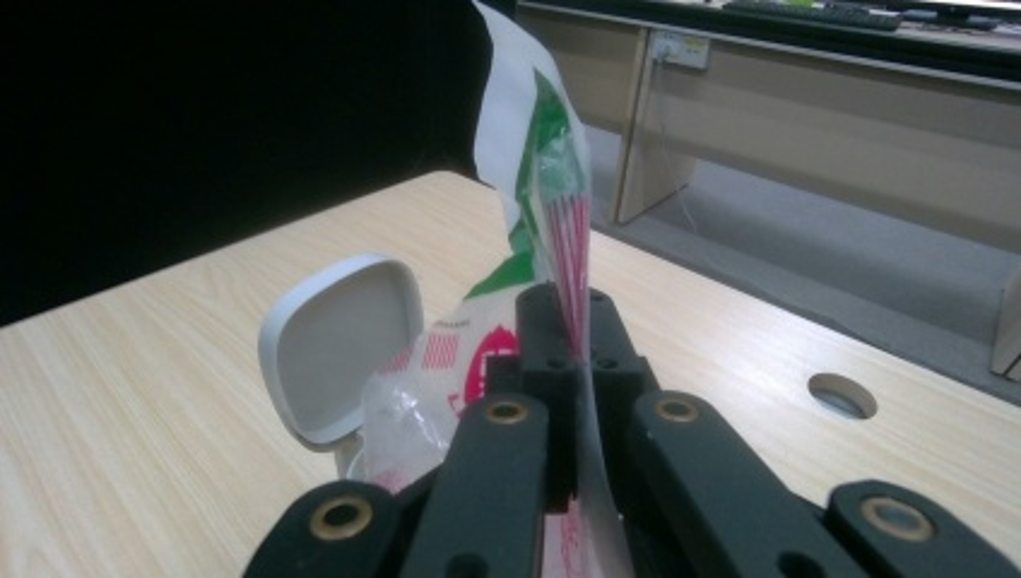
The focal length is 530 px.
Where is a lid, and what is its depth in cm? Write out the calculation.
Location: (343, 323)
Edges: (282, 419), (384, 259)
Apparent size = √((384 - 282)² + (419 - 259)²) = 190 px
True size ≈ 7.4 cm
Depth = focal length × true size / apparent size = 530 × 7.4 / 190 = 20.6 cm
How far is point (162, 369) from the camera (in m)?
0.399
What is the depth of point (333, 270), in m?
0.204
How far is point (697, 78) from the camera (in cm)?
157.6
